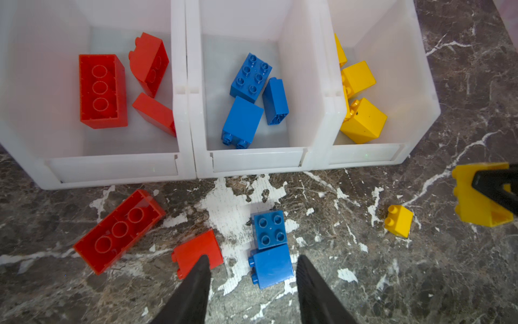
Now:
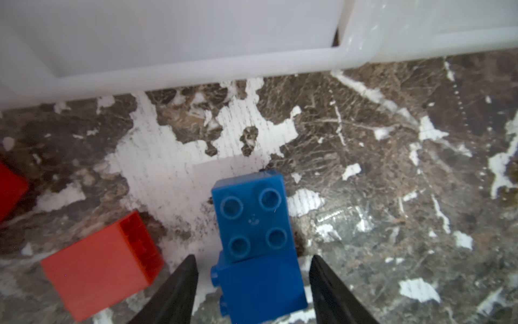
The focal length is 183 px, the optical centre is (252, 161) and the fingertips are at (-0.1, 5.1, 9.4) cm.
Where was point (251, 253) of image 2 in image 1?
[270, 244]
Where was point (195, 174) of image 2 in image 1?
[240, 210]
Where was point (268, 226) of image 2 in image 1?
[277, 232]
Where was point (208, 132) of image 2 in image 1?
[247, 191]
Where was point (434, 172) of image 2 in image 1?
[345, 213]
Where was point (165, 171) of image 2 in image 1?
[227, 208]
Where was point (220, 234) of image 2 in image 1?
[258, 235]
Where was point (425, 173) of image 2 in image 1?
[342, 213]
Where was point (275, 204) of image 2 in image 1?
[280, 222]
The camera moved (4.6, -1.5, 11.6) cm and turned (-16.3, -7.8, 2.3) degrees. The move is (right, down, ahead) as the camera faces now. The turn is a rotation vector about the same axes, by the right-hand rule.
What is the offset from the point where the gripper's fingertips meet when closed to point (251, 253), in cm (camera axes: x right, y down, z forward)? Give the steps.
In image 1: (270, 244)
Lens distortion: small, but non-square pixels can throw off triangulation
Estimated depth ≈ 8.0 cm
Right of the camera ≈ 0.0 cm
Down from the camera ≈ 3.8 cm
From the fingertips = (right, down, depth) - fingertips = (0.0, 3.8, 8.0) - (-0.1, 5.1, 9.4) = (0.1, -1.3, -1.4) cm
Would the fingertips close on that exact spot? maybe
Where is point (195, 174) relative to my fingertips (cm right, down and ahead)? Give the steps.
In image 1: (240, 210)
Lens distortion: small
Corrected for the turn = (240, 210) rotated by (16.3, 7.8, -2.3) degrees = (266, 157)
Disparity in x = 266 - 195 = 71 px
Pixels from centre = 266 - 252 = 14 px
Depth = (focal length * move right - pixels from centre * move ahead) / disparity = (183 * 4.6 - 14 * 11.6) / 71 = (841.8 - 162.4) / 71 = 679.4 / 71 = 9.6 cm
Right of the camera = (x - centre x) * depth / focal length = (195 - 252) * 9.6 / 183 = -3.0 cm
Down from the camera = (y - centre y) * depth / focal length = (174 - 161) * 9.6 / 183 = 0.7 cm
From the fingertips = (right, down, depth) - fingertips = (-3.0, 0.7, 9.6) - (-0.1, 5.1, 9.4) = (-2.9, -4.4, 0.2) cm
Would the fingertips close on that exact spot? no
